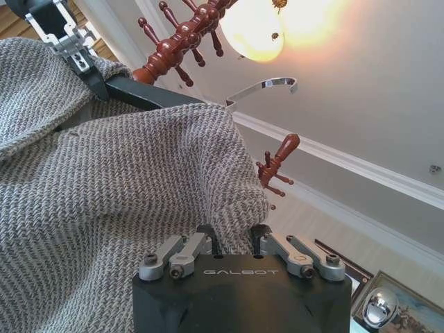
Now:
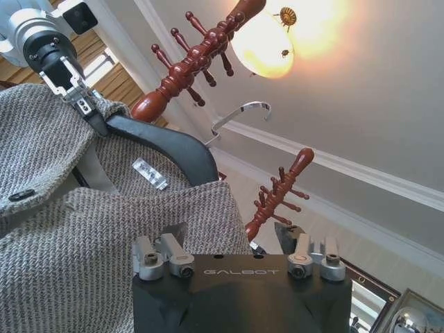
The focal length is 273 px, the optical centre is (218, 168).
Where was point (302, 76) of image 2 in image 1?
[290, 61]
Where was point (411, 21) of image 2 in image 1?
[400, 10]
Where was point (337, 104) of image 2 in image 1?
[323, 91]
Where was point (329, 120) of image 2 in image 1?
[315, 107]
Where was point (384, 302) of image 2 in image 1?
[358, 283]
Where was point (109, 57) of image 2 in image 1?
[90, 33]
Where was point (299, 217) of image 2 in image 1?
[282, 201]
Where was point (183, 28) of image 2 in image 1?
[172, 3]
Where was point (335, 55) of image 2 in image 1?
[324, 41]
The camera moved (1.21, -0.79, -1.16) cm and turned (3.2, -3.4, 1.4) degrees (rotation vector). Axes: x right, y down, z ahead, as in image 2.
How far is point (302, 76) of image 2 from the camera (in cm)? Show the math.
Match in image 1: (290, 61)
Lens distortion: small
Corrected for the turn = (290, 61) rotated by (-3.2, 3.4, -1.4) degrees = (303, 75)
Disparity in x = 303 − 302 = 1 px, too small to triangulate
Depth by eye ≈ 242.1 cm
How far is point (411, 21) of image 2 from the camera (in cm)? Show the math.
Match in image 1: (400, 10)
Lens distortion: small
Corrected for the turn = (400, 10) rotated by (-3.2, 3.4, -1.4) degrees = (414, 19)
Disparity in x = 414 − 411 = 3 px, too small to triangulate
Depth by eye ≈ 150.8 cm
